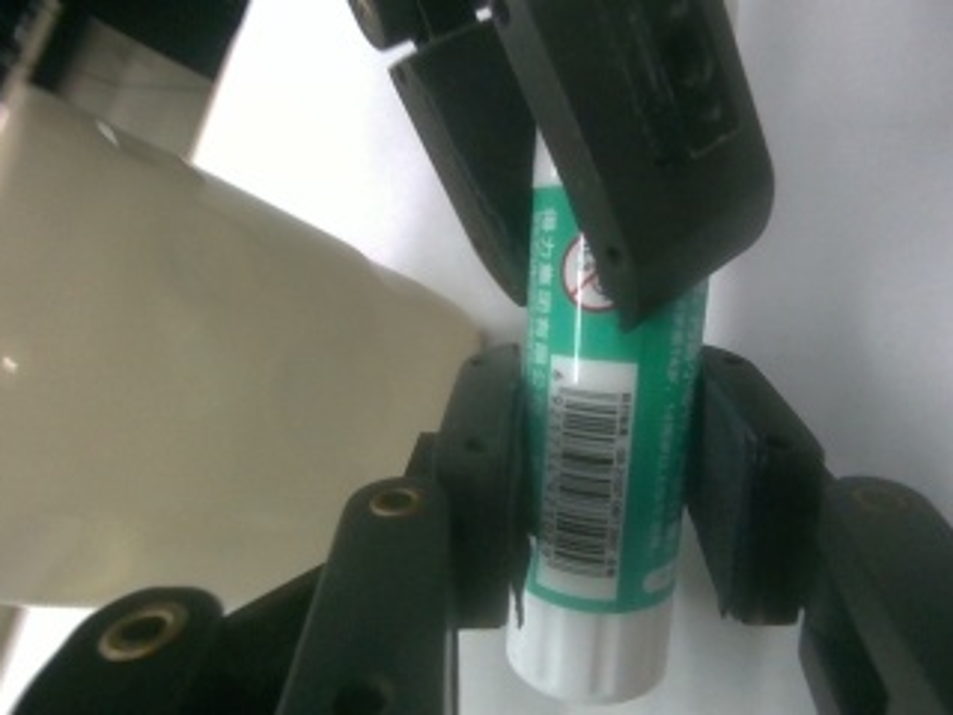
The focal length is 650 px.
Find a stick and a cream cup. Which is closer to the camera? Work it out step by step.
Stick: at (609, 448), depth ≈ 7.7 cm
Cream cup: at (132, 415), depth ≈ 10.2 cm
Depths: 7.7 < 10.2
Closer: stick
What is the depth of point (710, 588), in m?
0.120
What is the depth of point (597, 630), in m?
0.081
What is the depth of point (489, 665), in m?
0.146
